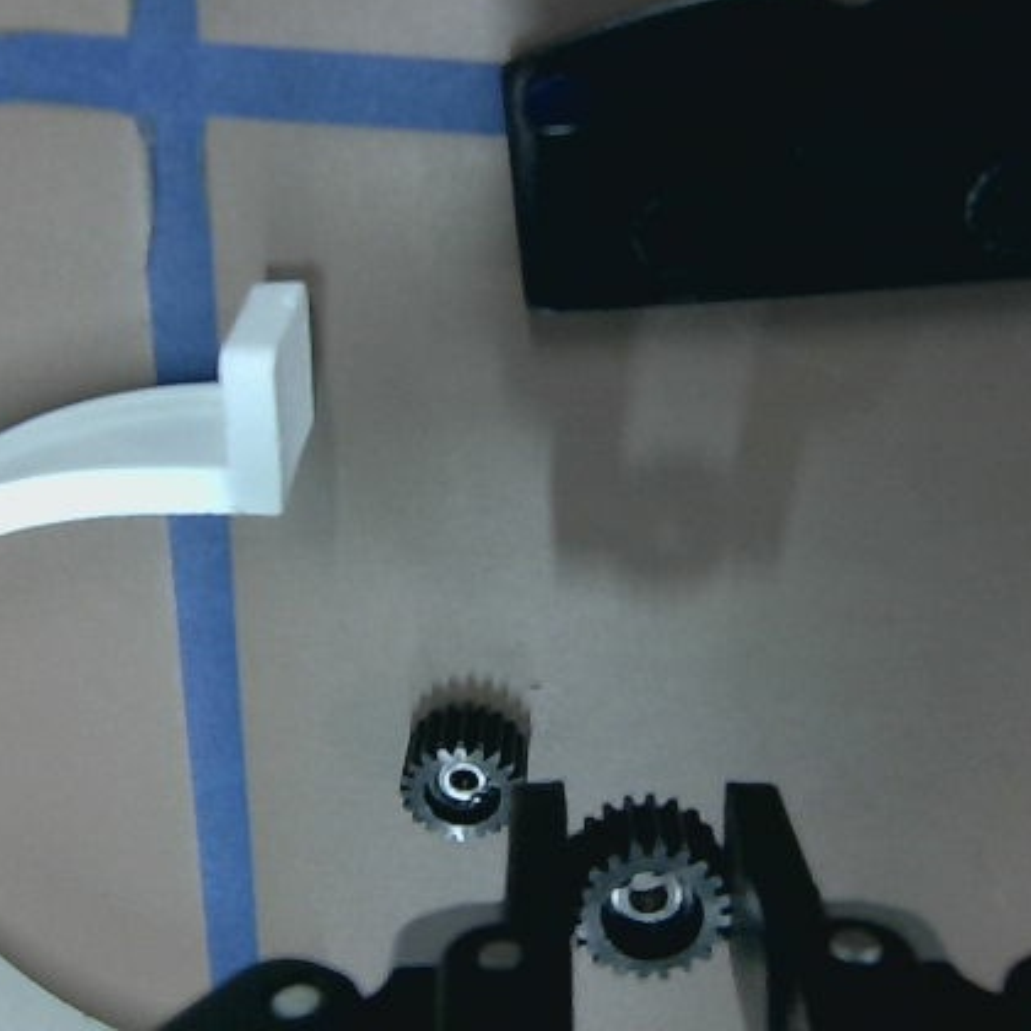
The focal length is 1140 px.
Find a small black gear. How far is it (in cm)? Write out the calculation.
Position in the image: (656, 897)
Edge pixels: (654, 799), (654, 973)
Size in the image = 973 − 799 = 174 px
True size ≈ 2.2 cm
Depth = focal length × true size / size in the image = 1140 × 2.2 / 174 = 14.4 cm
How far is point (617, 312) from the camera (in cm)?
17.0
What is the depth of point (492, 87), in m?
0.157
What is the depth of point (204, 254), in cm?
16.7
